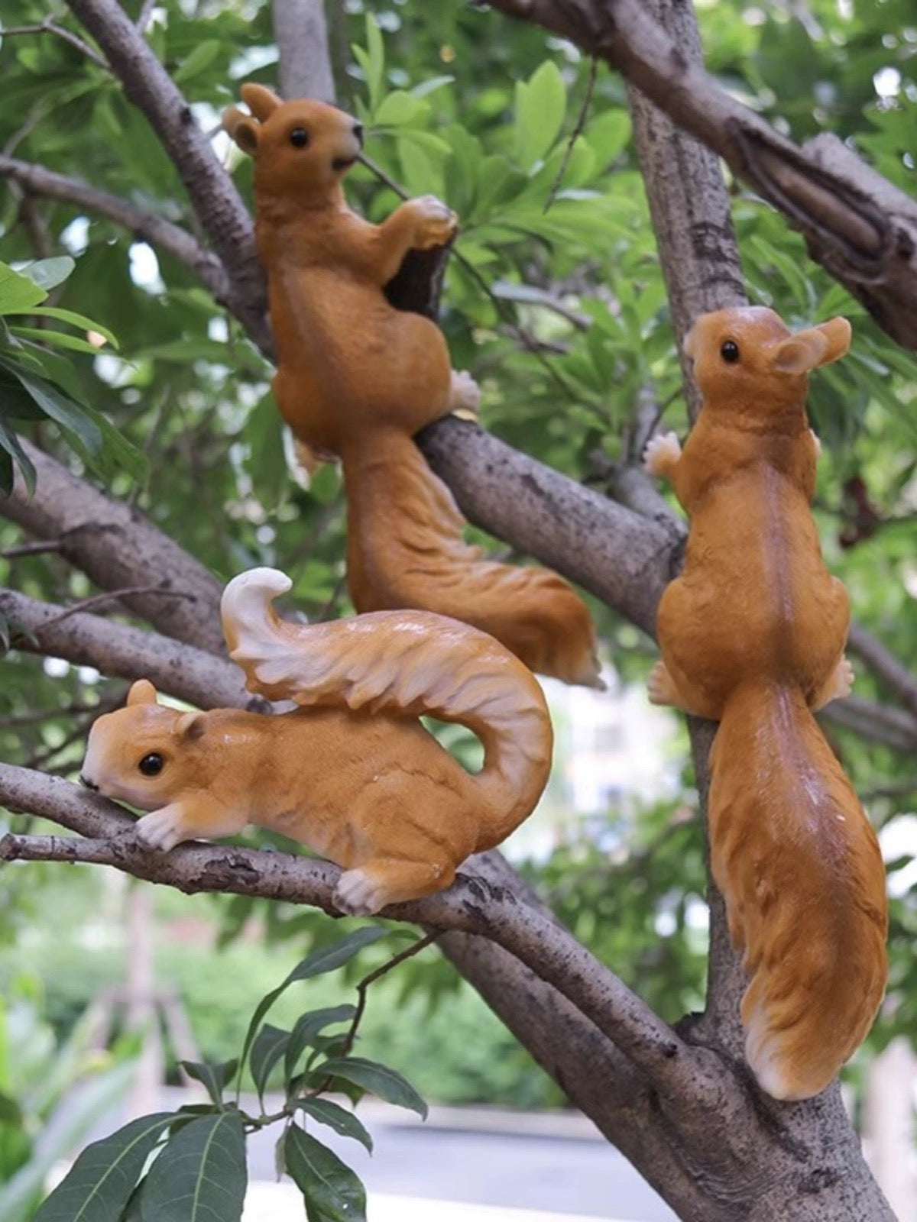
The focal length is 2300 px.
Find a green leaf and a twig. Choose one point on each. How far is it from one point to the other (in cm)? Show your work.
Green leaf: at (315, 969), depth ≈ 81.6 cm
Twig: at (574, 134), depth ≈ 81.9 cm
Offset in the image plane ≈ 31.2 cm
Depth offset = 81.9 - 81.6 = 0.3 cm
Total distance = sqrt(offset in the image plane^2 + depth offset^2) = sqrt(31.2^2 + 0.3^2) = 31.2 cm
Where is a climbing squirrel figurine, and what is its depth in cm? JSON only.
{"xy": [768, 699], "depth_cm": 74.4}
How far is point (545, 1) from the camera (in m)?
0.652
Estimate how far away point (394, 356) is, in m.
0.845
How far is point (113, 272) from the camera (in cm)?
105.7
